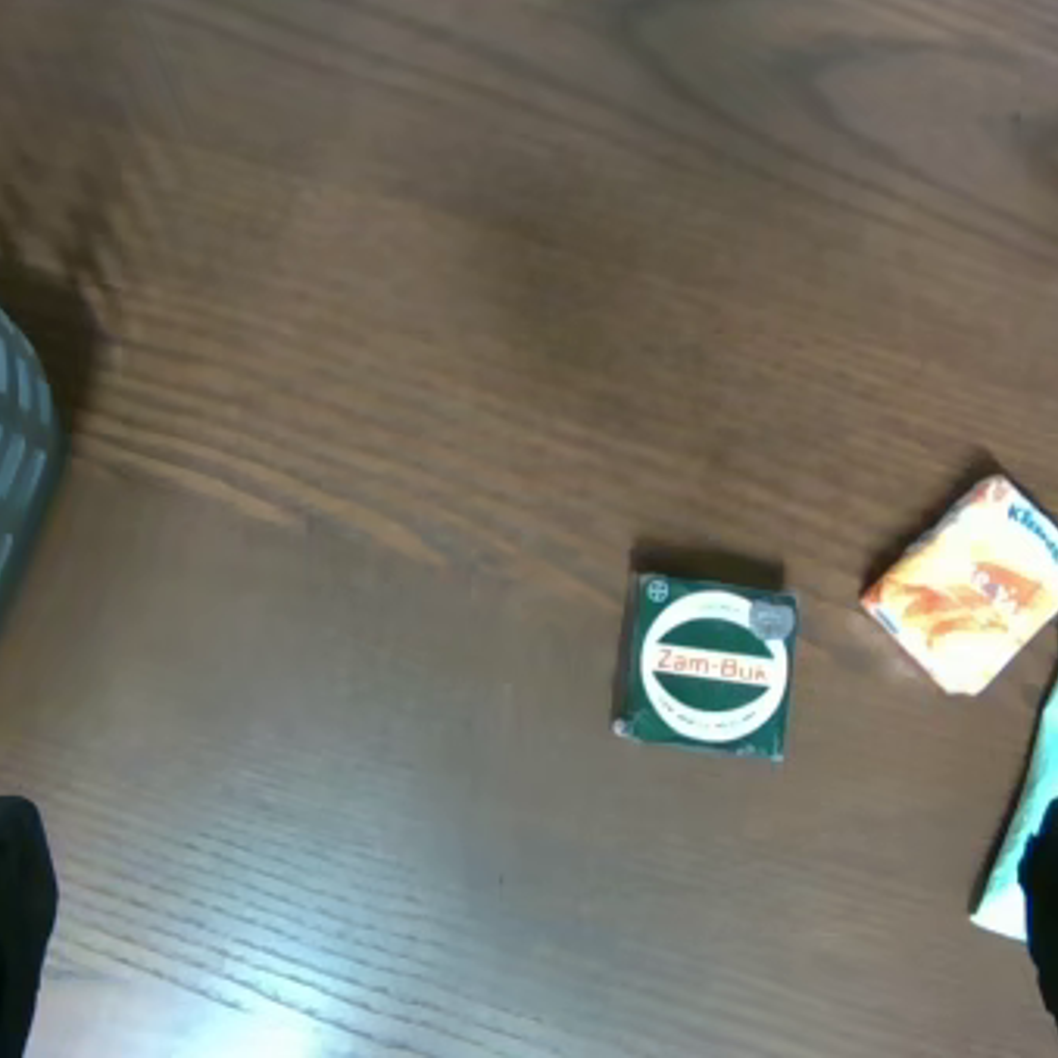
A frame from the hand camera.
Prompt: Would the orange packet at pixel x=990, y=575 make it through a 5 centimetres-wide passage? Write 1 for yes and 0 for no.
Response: 0

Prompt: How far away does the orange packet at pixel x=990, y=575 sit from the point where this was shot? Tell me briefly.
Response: Approximately 39.3 centimetres.

